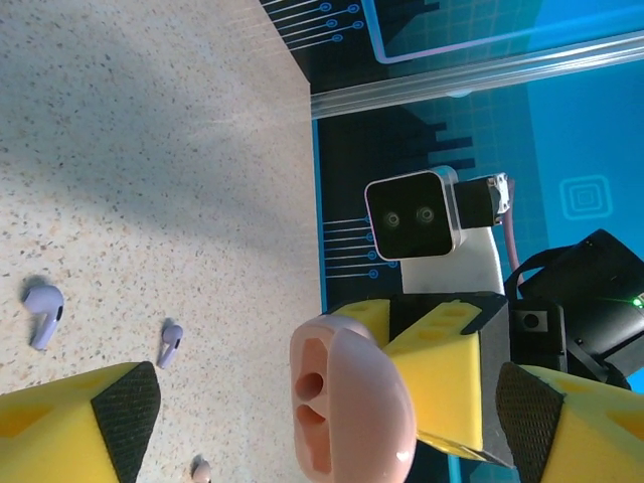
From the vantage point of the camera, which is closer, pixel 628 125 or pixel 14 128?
pixel 14 128

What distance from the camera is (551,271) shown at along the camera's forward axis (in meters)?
0.23

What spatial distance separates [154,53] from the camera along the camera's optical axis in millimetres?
319

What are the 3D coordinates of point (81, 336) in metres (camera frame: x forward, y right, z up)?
(0.229, -0.142, -0.056)

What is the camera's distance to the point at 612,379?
0.731ft

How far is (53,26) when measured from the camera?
0.756 feet

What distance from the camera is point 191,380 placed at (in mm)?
326

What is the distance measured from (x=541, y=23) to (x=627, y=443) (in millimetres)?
766

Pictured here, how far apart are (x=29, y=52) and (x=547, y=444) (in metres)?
0.29

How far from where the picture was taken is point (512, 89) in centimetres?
74.1

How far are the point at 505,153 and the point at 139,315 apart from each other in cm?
69.0

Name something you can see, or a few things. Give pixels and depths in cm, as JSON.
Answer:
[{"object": "pink charging case", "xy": [346, 403], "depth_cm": 9.3}, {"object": "likely slippery lavender earbuds", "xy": [42, 312], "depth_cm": 20.0}]

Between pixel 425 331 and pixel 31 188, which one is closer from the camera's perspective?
pixel 425 331

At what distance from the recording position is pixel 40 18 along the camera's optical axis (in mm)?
223

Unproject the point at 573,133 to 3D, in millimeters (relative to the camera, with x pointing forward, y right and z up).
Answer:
(701, 454, 195)

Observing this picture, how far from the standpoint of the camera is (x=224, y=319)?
38.7 cm

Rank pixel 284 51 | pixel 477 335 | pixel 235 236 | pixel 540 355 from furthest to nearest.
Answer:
1. pixel 284 51
2. pixel 235 236
3. pixel 540 355
4. pixel 477 335

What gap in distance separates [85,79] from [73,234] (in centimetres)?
10.1
